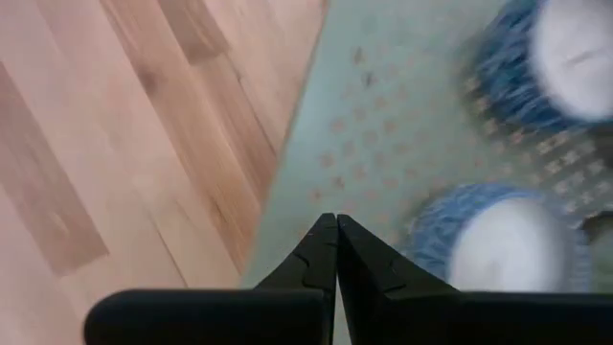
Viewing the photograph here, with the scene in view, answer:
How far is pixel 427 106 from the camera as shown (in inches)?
5.37

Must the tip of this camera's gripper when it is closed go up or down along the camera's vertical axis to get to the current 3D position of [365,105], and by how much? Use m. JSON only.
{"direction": "up", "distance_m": 0.048}

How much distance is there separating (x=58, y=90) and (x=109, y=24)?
69mm

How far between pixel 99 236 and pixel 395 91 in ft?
0.88

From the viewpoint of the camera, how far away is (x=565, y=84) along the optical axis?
0.11 m

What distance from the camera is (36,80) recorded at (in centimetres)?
25.2

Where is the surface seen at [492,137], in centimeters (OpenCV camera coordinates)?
(8.5, -1.7, 14.1)

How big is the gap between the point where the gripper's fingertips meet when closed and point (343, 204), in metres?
0.03

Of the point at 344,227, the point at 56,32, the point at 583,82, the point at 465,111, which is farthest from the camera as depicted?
the point at 56,32

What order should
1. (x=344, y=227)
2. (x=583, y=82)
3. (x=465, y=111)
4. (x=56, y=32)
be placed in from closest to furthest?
(x=344, y=227), (x=583, y=82), (x=465, y=111), (x=56, y=32)

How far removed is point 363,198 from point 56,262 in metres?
0.27

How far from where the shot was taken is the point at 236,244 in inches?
11.01

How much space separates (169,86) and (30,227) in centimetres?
16.4

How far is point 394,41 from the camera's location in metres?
0.13

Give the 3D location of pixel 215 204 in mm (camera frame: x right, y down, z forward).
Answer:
(-81, 27, 276)

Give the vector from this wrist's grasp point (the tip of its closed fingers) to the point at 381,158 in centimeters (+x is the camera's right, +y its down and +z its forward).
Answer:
(2.2, -2.5, 2.6)

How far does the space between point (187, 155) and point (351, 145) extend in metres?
0.18

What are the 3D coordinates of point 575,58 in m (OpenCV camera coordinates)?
(0.099, -0.042, 0.113)

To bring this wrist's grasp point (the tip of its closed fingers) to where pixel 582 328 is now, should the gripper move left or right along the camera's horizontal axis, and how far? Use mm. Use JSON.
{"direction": "right", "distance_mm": 20}

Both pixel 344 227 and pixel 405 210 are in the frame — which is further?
pixel 405 210

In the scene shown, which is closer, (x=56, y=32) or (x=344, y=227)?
(x=344, y=227)

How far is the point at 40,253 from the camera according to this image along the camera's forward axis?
0.26 m

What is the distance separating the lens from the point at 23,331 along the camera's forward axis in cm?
25.8

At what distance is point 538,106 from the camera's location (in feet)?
0.38

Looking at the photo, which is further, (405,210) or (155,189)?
(155,189)

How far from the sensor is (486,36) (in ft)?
0.45

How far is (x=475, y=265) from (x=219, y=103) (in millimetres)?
231
